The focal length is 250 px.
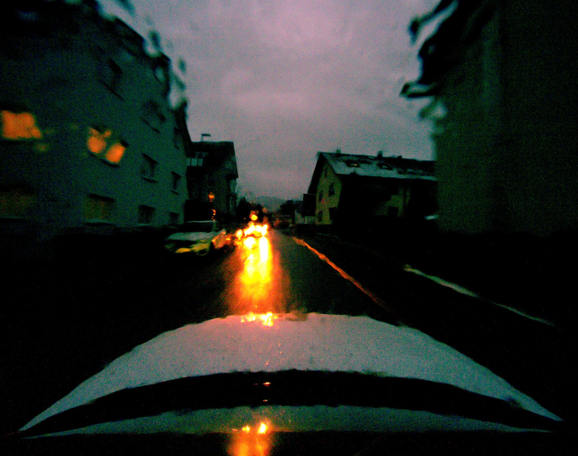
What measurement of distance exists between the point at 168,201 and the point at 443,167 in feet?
47.5

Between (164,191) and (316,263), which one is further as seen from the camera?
(164,191)

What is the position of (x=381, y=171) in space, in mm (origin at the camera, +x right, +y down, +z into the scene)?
(10853, -6584, 29235)

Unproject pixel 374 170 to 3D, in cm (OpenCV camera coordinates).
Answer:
(1010, -674, 2934)

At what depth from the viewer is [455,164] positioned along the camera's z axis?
299 inches

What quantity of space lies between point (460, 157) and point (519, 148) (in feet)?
6.34

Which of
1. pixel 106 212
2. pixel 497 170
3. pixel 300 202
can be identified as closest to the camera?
pixel 497 170

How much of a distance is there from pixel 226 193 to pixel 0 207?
3057 centimetres

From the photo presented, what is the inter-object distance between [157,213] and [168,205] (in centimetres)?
146

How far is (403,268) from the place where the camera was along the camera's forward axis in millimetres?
7744

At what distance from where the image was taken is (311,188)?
124 ft

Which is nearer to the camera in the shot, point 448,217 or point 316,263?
point 448,217

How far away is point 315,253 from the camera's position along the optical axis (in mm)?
12279

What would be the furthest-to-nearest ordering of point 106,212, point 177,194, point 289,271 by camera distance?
point 177,194, point 106,212, point 289,271

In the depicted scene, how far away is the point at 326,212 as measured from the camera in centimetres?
3249

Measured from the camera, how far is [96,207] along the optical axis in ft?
31.2

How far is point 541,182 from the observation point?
4.98 m

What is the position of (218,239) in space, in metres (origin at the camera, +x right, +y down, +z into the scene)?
(-3.16, 0.52, 11.09)

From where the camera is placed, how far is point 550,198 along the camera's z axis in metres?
4.81

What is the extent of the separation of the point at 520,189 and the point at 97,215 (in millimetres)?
13107

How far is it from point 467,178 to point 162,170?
47.9 feet

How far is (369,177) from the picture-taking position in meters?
28.3

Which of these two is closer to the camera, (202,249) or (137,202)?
(202,249)
